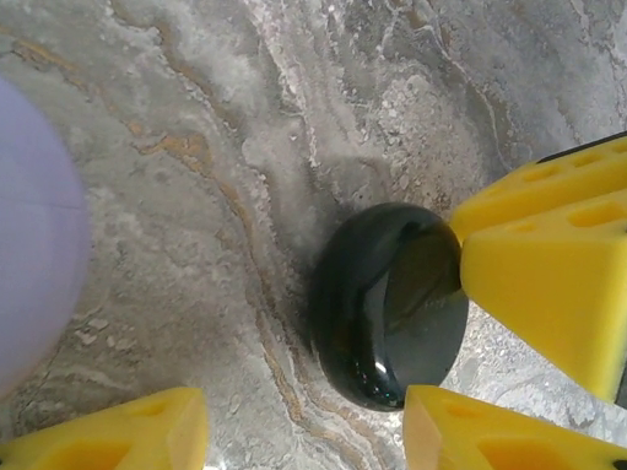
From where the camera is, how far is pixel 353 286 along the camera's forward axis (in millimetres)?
102

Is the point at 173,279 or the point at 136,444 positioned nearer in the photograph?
the point at 136,444

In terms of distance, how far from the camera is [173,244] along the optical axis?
0.295 feet

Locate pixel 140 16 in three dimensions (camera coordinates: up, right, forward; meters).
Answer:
(0.038, -0.030, 0.082)

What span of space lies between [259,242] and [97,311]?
1.40 inches

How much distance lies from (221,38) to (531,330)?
0.089 metres

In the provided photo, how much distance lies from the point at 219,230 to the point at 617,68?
239mm

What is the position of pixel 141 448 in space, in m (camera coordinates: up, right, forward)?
(-0.029, -0.024, 0.065)

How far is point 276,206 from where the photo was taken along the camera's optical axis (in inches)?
4.16

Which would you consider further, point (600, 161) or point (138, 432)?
point (600, 161)

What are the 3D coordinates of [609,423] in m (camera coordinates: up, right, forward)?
(-0.107, 0.167, 0.277)

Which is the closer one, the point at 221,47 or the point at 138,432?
the point at 138,432

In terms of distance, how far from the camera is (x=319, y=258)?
115 mm

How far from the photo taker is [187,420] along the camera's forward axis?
0.257 feet

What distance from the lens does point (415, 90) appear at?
0.135 meters

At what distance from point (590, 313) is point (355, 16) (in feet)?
0.276

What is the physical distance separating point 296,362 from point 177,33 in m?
0.075

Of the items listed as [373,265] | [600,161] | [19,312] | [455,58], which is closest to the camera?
[19,312]

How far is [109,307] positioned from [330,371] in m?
0.049

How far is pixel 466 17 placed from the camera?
0.150 meters

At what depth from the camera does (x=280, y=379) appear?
0.362ft

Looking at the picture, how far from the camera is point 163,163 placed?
87 mm

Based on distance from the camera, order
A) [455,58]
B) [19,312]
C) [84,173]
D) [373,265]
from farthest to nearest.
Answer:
[455,58]
[373,265]
[84,173]
[19,312]
